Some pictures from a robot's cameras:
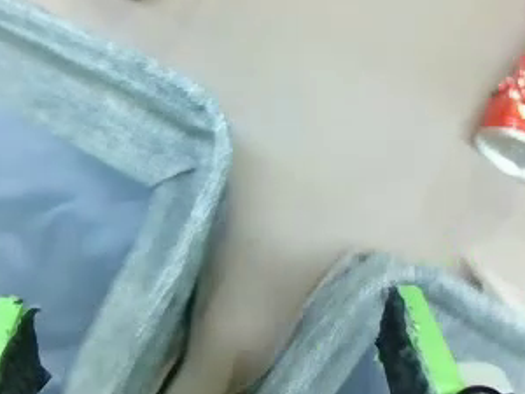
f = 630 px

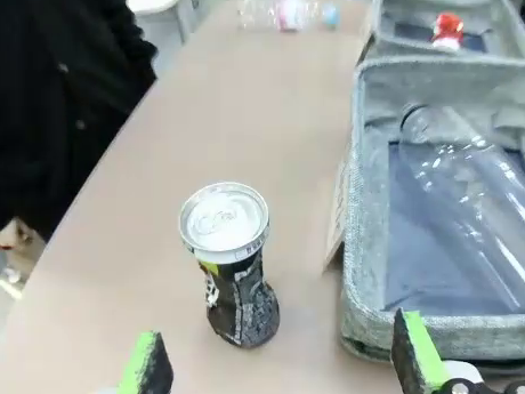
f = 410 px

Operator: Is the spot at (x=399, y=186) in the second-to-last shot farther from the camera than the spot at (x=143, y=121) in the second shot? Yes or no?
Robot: no
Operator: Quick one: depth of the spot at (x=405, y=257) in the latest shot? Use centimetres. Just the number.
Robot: 34.6
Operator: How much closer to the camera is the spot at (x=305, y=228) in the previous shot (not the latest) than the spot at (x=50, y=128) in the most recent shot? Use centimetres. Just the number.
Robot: 17.7
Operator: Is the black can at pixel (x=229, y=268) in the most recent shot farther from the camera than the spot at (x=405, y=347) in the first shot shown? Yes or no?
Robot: yes
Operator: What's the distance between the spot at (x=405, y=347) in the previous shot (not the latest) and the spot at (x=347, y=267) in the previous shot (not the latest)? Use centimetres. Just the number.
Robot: 20.3
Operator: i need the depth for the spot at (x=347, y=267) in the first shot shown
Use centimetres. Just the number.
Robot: 32.9
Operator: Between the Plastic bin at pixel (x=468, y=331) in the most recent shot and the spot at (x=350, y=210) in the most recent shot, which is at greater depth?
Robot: spot at (x=350, y=210) in the most recent shot
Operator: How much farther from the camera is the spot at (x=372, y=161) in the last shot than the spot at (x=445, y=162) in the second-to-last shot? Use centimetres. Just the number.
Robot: 7.6
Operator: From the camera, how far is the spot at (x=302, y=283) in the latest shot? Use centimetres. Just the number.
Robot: 34.9
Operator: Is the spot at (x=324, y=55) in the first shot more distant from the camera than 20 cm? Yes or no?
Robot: yes
